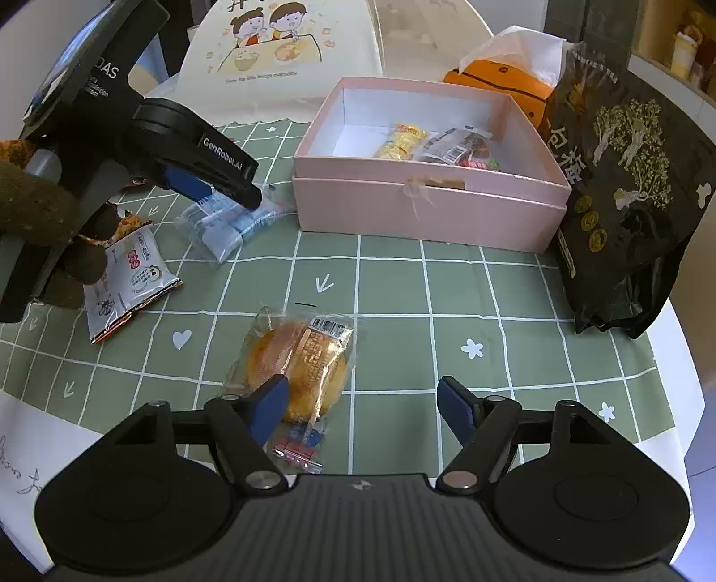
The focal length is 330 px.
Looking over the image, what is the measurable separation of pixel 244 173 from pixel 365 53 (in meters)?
0.291

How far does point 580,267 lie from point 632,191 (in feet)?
0.217

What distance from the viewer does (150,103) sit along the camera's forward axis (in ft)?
0.380

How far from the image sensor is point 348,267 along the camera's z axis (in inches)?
9.27

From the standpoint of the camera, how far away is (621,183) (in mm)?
161

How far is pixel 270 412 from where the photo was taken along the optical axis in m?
0.107

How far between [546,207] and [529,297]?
6.6 cm

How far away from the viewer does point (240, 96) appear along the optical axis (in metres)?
0.387

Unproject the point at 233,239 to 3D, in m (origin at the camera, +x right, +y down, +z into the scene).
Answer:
(-0.100, -0.048, 0.239)

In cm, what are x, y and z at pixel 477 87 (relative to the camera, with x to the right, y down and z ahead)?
(13.9, -26.2, 32.9)

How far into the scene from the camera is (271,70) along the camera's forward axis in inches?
14.40

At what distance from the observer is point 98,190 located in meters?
0.132

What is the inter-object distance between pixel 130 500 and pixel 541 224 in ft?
0.875

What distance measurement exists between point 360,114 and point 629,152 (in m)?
0.293

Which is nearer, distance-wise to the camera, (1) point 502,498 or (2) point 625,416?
(1) point 502,498

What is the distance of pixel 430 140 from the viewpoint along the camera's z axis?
0.302 metres

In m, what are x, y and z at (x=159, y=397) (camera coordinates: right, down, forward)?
(-0.129, 0.060, 0.176)

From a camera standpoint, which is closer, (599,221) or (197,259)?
(599,221)

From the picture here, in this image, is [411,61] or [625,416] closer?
[625,416]

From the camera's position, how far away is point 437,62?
627mm

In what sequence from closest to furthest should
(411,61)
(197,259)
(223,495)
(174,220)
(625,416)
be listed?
(223,495) → (625,416) → (197,259) → (174,220) → (411,61)

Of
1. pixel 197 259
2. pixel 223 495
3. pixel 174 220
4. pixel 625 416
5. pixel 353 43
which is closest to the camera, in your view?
pixel 223 495
